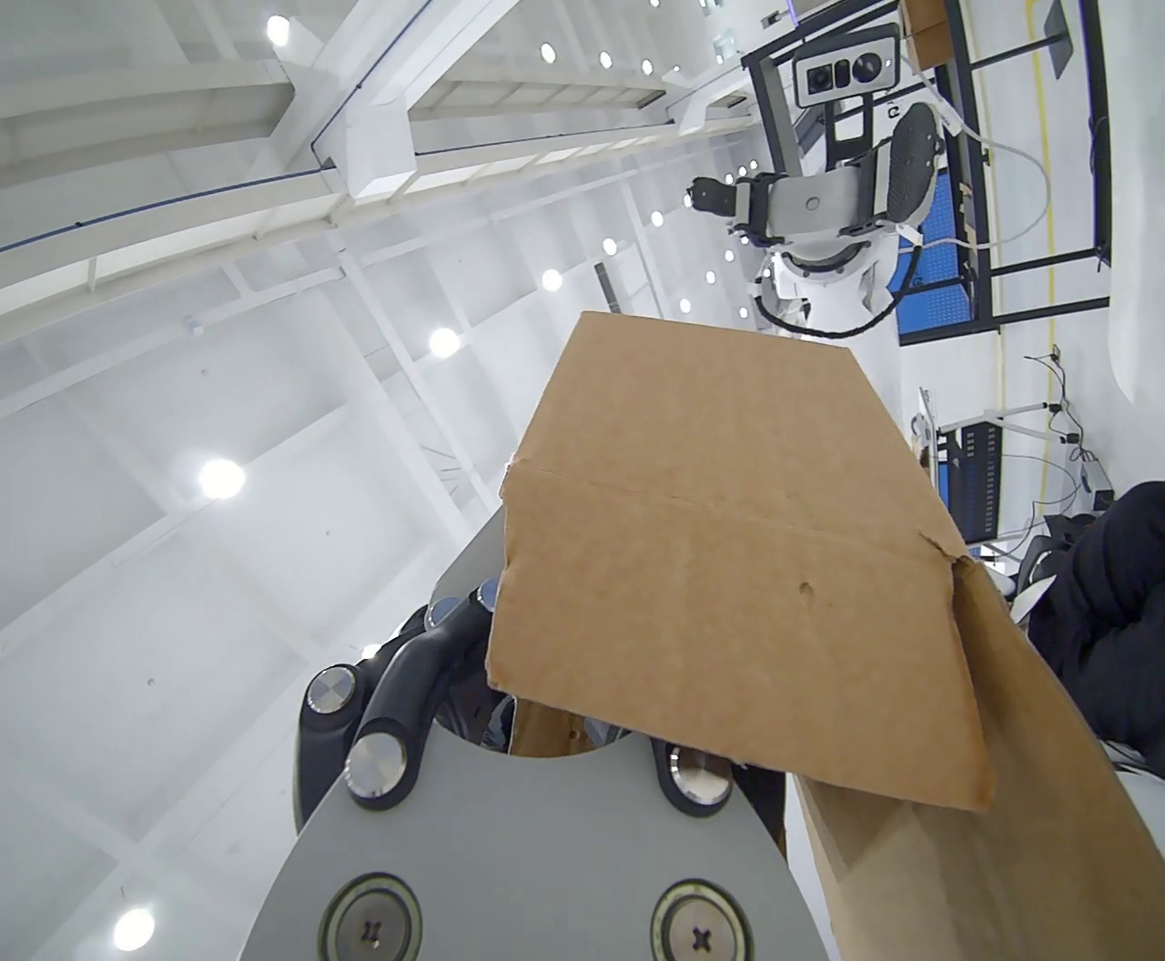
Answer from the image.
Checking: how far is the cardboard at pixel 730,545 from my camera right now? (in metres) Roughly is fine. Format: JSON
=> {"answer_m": 0.07}
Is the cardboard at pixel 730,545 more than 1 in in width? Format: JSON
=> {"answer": true}
